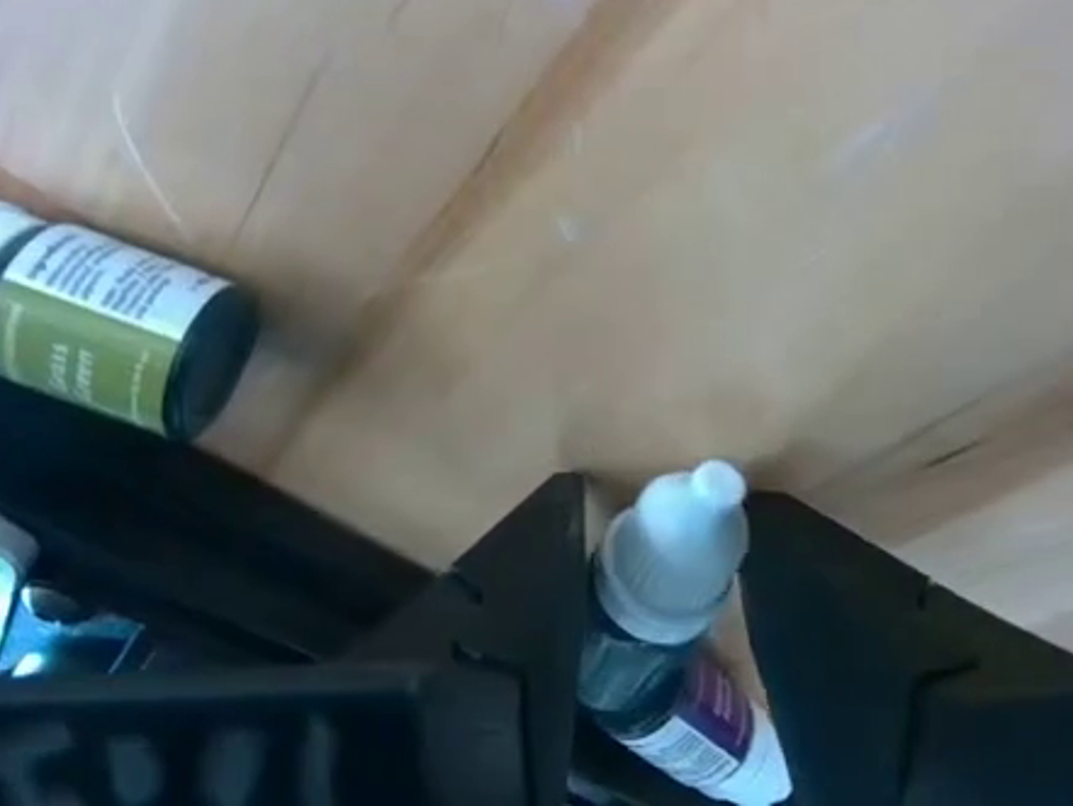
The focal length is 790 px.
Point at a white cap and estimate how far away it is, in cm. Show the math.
Position in the image: (675, 541)
Opposite edges: (635, 634), (710, 462)
Size in pixels = sqrt((710 - 635)^2 + (634 - 462)^2) = 188 px
True size ≈ 2.4 cm
Depth = focal length * true size / size in pixels = 790 * 2.4 / 188 = 10.1 cm
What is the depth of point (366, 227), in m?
0.09
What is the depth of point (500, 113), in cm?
7.4
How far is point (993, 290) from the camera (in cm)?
7.8
